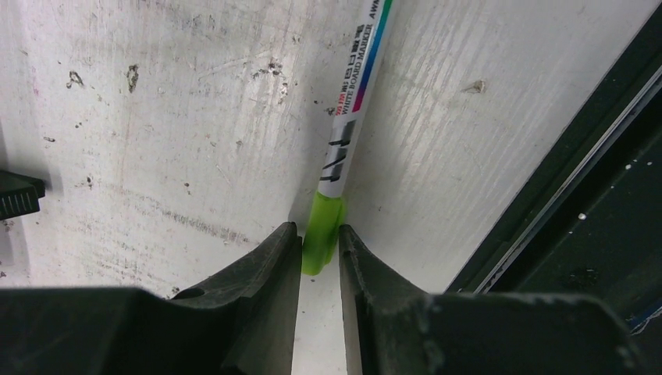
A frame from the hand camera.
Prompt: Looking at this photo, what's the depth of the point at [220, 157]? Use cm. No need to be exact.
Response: 14 cm

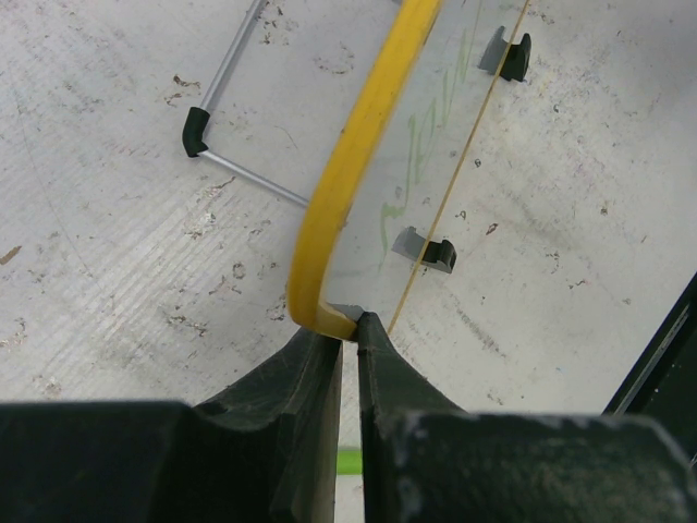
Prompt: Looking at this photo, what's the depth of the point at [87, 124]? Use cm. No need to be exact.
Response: 25 cm

